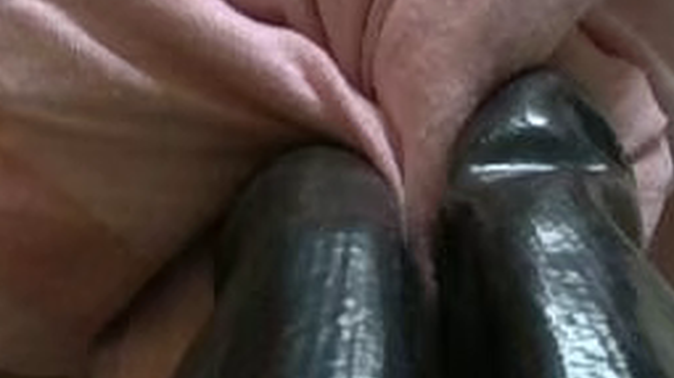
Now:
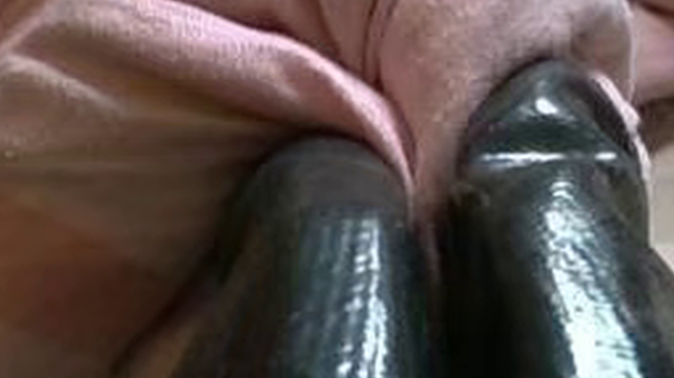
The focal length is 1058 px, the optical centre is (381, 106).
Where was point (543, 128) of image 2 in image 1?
on the gripper
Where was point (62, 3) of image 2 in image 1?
moved
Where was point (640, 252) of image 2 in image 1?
on the gripper
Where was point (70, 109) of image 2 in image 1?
moved
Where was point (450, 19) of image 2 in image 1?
moved
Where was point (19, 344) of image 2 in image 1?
on the gripper
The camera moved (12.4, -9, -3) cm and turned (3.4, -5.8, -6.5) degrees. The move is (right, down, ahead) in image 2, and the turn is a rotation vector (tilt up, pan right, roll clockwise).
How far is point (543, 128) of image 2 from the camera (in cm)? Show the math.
In image 1: it moves with the camera, so can't triangulate
Depth by eye ≈ 8.0 cm
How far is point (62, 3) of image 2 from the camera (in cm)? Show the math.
In image 1: it moved, so can't triangulate
Depth by eye ≈ 10.1 cm
